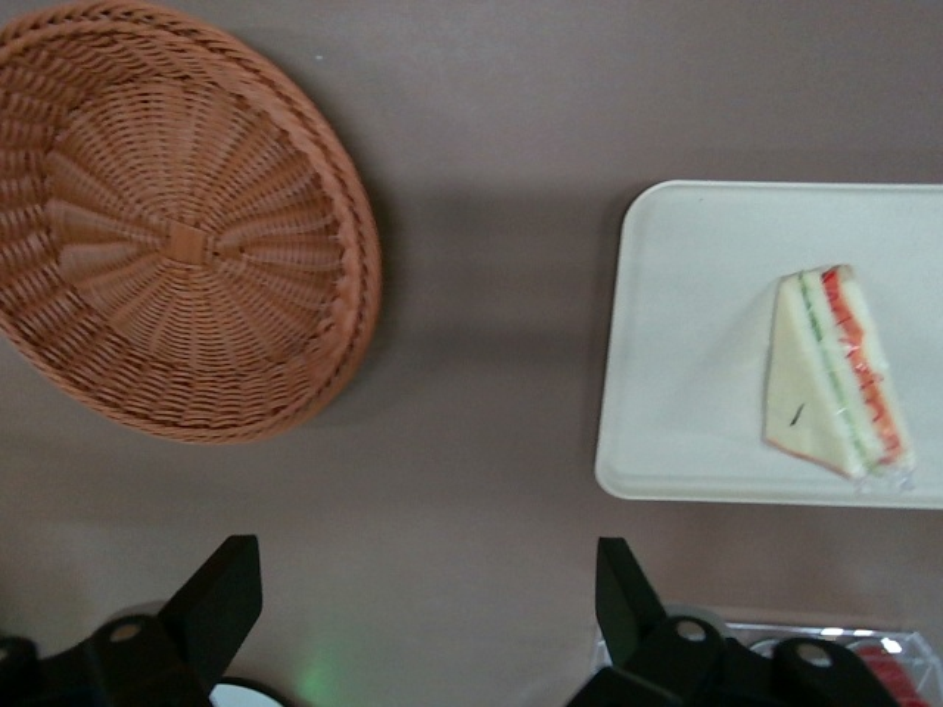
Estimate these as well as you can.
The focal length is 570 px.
Tell me how wide the sandwich at 833,373 is. Use m. No need to be exact.
Answer:
0.09 metres.
How much does the sandwich at 833,373 measure along its longest side? Use m. No need to be exact.
Answer:
0.15 metres.
How far is it from the basket at 176,243 over to the tray at 693,324? Use m. No need to be exact.
Answer:
0.39 metres.
